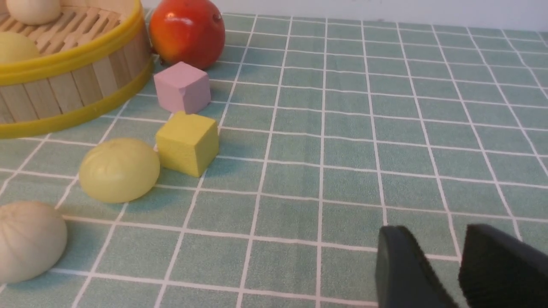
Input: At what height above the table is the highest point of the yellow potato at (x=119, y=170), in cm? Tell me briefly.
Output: It reaches 3.9 cm.
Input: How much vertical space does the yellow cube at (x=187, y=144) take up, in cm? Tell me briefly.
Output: I'd say 3.5 cm.
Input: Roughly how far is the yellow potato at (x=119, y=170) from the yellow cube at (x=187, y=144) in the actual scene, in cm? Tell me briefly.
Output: Roughly 5.0 cm in a straight line.
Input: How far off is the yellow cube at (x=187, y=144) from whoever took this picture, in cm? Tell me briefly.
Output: The yellow cube at (x=187, y=144) sits about 29.0 cm away.
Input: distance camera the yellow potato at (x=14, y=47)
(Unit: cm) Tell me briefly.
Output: About 33.8 cm.
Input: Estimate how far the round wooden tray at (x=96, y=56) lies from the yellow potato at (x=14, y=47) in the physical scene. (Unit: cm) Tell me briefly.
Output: Roughly 7.4 cm in a straight line.
